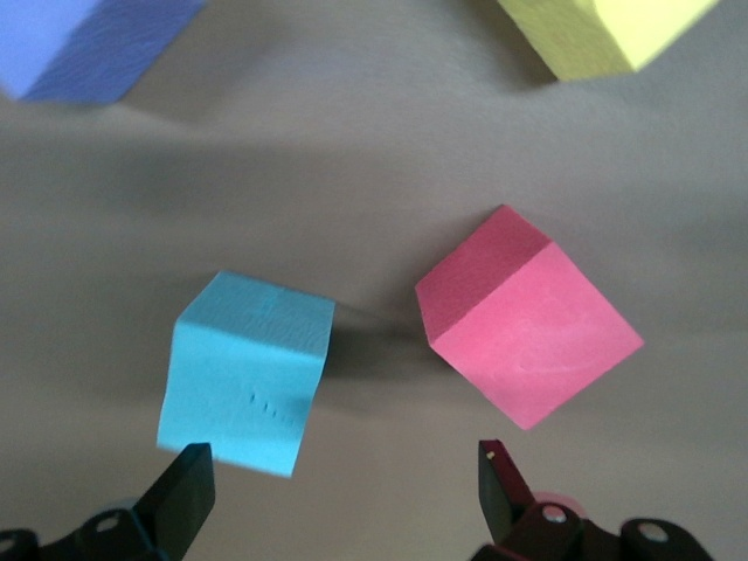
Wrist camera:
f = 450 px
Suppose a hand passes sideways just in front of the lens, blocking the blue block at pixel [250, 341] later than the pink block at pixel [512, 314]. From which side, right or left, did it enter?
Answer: Right.
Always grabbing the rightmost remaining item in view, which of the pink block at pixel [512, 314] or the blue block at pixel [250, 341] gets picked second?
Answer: The blue block.
